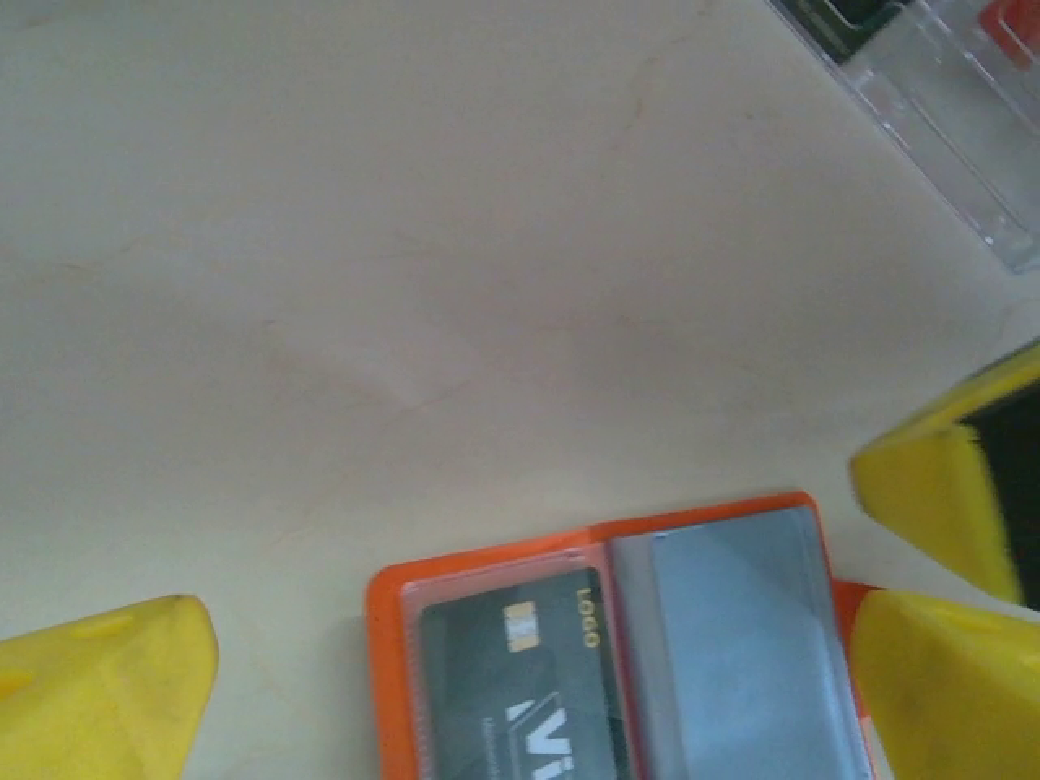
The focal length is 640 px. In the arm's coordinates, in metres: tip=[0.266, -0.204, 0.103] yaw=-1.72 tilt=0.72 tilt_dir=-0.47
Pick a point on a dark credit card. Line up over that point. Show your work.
Dark credit card: at (517, 665)
Where the gripper would land: (456, 590)
Error right in the image ≈ 0.016 m
Error up in the image ≈ -0.019 m
Image right, in the arm's axes = (cos(yaw), sin(yaw)) = (cos(-1.72), sin(-1.72)) = (-0.149, -0.989)
Image up, in the arm's axes = (-sin(yaw), cos(yaw)) = (0.989, -0.149)
Move = error right * image right + error up * image up = 0.016 * (-0.149, -0.989) + (-0.019) * (0.989, -0.149) = (-0.021, -0.013) m
Goal = tip + move = (0.266, -0.204) + (-0.021, -0.013) = (0.245, -0.217) m
Length of the move = sqrt((-0.021)^2 + (-0.013)^2) = 0.025 m
Already lined up (within 0.02 m)? 0.025 >= 0.02, so no
